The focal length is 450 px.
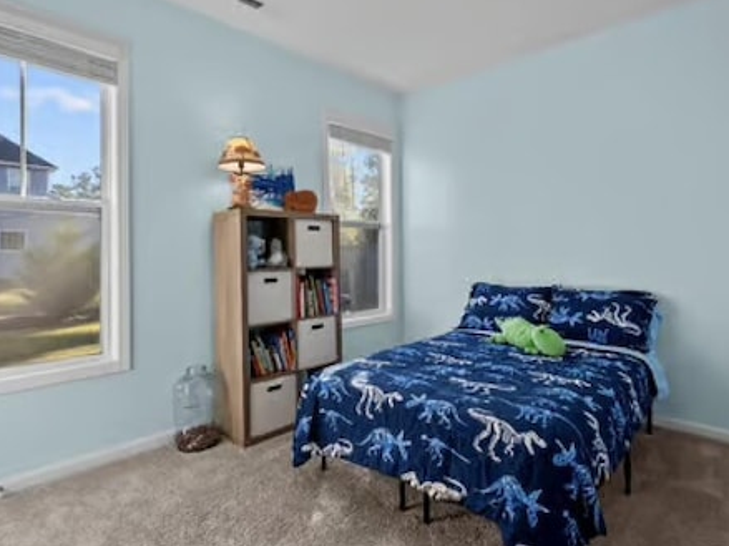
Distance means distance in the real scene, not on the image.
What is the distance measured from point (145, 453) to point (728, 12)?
4177 millimetres

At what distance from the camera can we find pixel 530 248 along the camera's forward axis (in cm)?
338

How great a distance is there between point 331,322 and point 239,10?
210cm

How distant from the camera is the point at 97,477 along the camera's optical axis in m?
2.40

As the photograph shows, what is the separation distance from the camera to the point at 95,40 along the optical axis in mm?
2440

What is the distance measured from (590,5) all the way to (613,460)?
257 centimetres

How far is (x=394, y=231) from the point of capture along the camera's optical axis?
4187 mm

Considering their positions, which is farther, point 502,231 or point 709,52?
point 502,231

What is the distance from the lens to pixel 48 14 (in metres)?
2.30

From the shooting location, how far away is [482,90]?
11.9 feet

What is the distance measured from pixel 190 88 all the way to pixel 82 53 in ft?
1.87

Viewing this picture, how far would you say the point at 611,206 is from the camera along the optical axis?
9.68 feet

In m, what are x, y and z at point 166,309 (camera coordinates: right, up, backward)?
(-1.17, -0.21, -2.79)

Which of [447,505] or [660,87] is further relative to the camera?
[660,87]

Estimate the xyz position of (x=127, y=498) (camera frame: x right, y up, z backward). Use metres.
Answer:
(-1.08, -1.03, -2.18)

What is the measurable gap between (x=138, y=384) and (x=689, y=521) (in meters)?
2.79

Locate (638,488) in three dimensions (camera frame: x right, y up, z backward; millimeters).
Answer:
(1299, -1018, -2094)

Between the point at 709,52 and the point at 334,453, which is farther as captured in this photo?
the point at 709,52

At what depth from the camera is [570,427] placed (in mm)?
1569

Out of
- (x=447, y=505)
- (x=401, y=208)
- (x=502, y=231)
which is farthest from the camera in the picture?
(x=401, y=208)

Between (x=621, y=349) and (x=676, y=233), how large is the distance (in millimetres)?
838

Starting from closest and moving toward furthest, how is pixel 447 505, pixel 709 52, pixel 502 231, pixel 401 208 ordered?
pixel 447 505 → pixel 709 52 → pixel 502 231 → pixel 401 208

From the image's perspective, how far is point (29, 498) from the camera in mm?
2204
